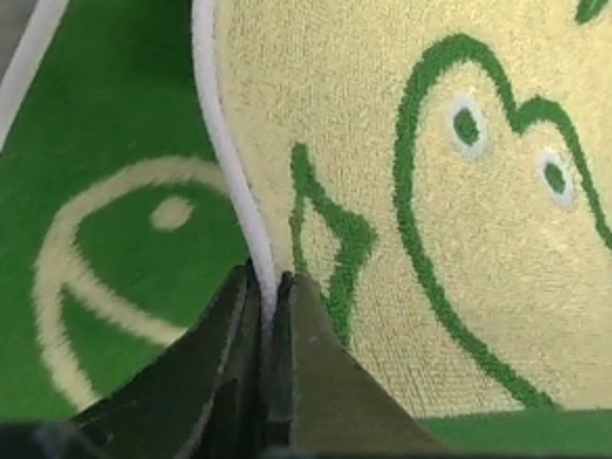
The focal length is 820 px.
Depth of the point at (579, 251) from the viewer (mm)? 244 millimetres
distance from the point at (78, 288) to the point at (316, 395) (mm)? 158 millimetres
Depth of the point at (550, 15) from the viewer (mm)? 248 millimetres
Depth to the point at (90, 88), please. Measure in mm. 208 millimetres
